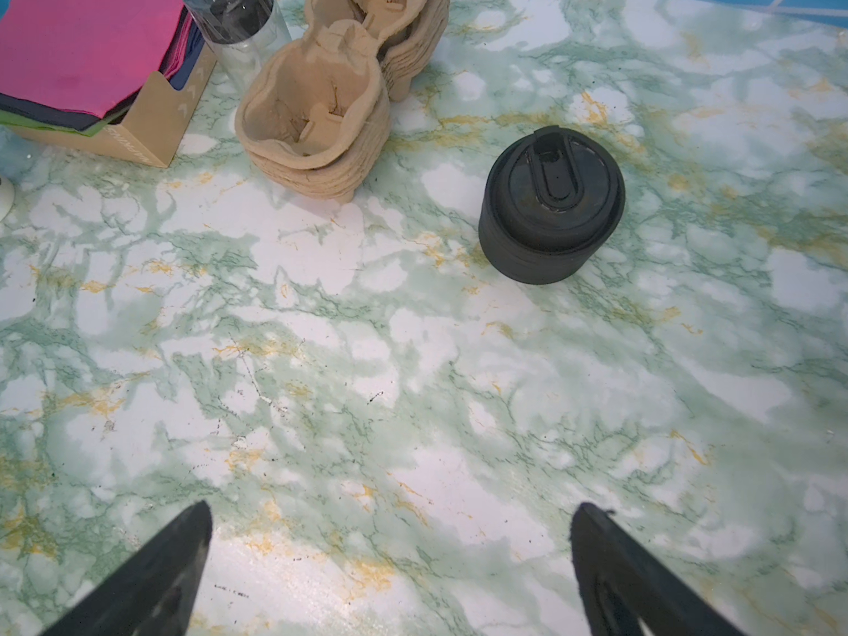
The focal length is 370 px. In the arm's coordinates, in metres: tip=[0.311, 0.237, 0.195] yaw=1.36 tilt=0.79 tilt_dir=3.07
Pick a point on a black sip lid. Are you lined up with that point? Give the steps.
Black sip lid: at (552, 211)
Spot straight below the gripper: (417, 468)
Gap right in the image ≈ 0.093 m
Gap up in the image ≈ 0.149 m
Image right, in the arm's axes = (cos(yaw), sin(yaw)) = (cos(1.36), sin(1.36)) = (0.209, 0.978)
Image up, in the arm's axes = (-sin(yaw), cos(yaw)) = (-0.978, 0.209)
Move = gap right × image right + gap up × image up = 0.093 × (0.209, 0.978) + 0.149 × (-0.978, 0.209) = (-0.126, 0.122) m
New position = tip + move = (0.311, 0.237) + (-0.126, 0.122) = (0.185, 0.359) m
Distance to move = √((-0.126)² + 0.122²) = 0.175 m
Lined up (within 0.02 m)? 0.175 ≥ 0.02, so no
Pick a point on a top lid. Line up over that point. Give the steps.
Top lid: at (231, 13)
Spot straight below the gripper: (417, 468)
Gap right in the image ≈ -0.121 m
Gap up in the image ≈ 0.291 m
Image right, in the arm's axes = (cos(yaw), sin(yaw)) = (cos(1.36), sin(1.36)) = (0.209, 0.978)
Image up, in the arm's axes = (-sin(yaw), cos(yaw)) = (-0.978, 0.209)
Move = gap right × image right + gap up × image up = -0.121 × (0.209, 0.978) + 0.291 × (-0.978, 0.209) = (-0.310, -0.058) m
New position = tip + move = (0.311, 0.237) + (-0.310, -0.058) = (0.001, 0.179) m
Distance to move = √((-0.310)² + (-0.058)²) = 0.315 m
Already lined up (within 0.02 m)? 0.315 ≥ 0.02, so no
